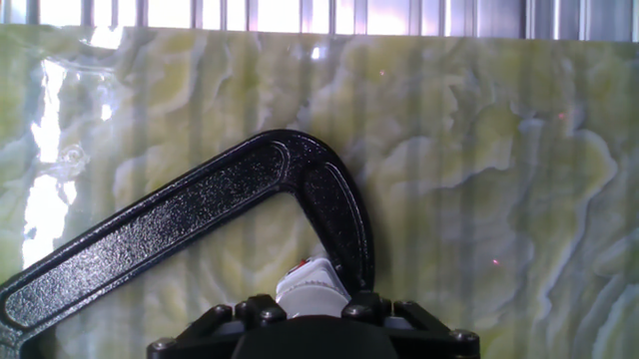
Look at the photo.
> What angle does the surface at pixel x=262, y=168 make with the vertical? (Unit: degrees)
86°
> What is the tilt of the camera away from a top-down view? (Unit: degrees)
1°
